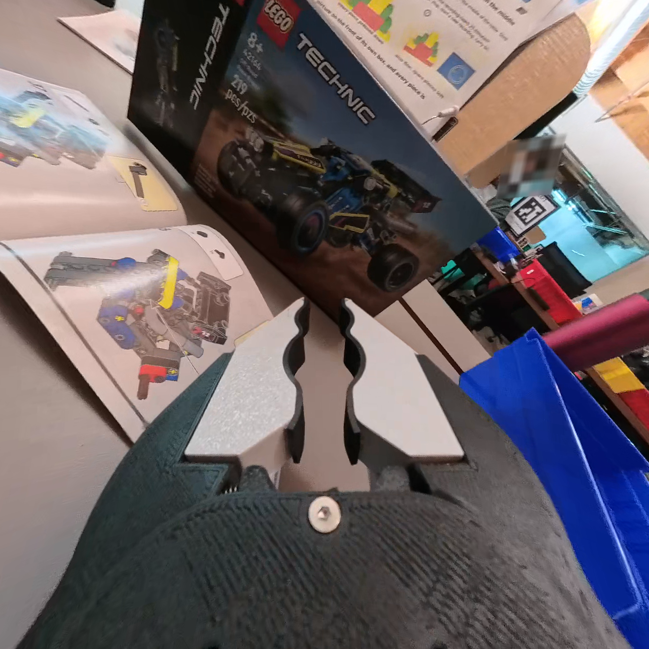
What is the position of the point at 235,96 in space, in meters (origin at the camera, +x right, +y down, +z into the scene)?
(-0.058, -0.149, 0.178)

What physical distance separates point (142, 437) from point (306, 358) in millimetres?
143

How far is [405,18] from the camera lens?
0.932ft

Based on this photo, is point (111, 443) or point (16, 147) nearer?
point (111, 443)

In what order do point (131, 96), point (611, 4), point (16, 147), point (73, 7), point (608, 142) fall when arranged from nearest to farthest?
point (16, 147), point (131, 96), point (73, 7), point (611, 4), point (608, 142)

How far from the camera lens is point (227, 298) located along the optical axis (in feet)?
0.539

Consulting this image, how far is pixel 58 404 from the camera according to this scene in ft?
0.350

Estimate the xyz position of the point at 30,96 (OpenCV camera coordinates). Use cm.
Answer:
(-17.8, -13.8, 16.5)

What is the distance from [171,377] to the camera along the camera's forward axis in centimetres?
13.2

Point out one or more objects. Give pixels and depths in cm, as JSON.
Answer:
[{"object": "white board", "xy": [421, 42], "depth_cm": 28.3}, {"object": "toy box", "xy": [316, 158], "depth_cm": 18.2}]

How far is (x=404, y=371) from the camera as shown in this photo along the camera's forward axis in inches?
3.41

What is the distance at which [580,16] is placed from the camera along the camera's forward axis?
0.264 m

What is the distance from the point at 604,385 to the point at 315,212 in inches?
70.16

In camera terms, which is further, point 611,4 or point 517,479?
point 611,4

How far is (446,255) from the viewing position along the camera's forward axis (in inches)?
7.49

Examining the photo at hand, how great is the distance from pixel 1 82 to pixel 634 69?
662.7 centimetres

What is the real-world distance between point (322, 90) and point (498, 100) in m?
0.230

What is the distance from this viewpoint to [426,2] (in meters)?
0.280
